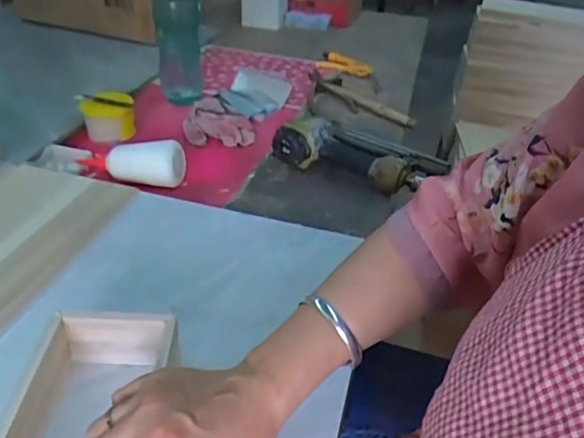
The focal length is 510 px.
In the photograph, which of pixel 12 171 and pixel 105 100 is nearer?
pixel 12 171

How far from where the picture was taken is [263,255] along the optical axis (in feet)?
1.94

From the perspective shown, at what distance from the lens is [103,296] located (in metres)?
0.51

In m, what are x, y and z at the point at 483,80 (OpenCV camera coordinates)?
(0.349, -0.252, 0.926)

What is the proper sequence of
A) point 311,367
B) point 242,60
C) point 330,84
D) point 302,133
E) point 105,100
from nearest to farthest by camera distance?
point 311,367
point 302,133
point 105,100
point 330,84
point 242,60

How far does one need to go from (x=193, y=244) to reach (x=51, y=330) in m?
0.20

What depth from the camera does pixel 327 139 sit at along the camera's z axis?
772 millimetres

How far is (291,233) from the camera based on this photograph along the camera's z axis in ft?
2.06

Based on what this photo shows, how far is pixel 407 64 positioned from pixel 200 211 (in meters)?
0.77

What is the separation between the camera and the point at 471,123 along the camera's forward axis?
958 mm

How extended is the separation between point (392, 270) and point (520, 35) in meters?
0.72

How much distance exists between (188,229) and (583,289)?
0.47 m

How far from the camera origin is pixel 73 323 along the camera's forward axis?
0.42 meters

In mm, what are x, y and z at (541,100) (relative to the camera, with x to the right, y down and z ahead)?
(470, -224, 958)

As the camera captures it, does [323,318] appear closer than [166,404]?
No

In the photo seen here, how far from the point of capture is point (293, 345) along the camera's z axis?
361 millimetres

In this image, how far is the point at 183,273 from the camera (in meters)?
0.55

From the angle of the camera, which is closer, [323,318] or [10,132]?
[323,318]

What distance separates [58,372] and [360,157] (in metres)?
0.50

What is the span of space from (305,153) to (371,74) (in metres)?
0.48

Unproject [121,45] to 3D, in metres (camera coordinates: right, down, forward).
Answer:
(-0.416, -0.423, 1.240)

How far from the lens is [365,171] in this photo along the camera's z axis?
0.74 metres

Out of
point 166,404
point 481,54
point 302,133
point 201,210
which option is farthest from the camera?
point 481,54
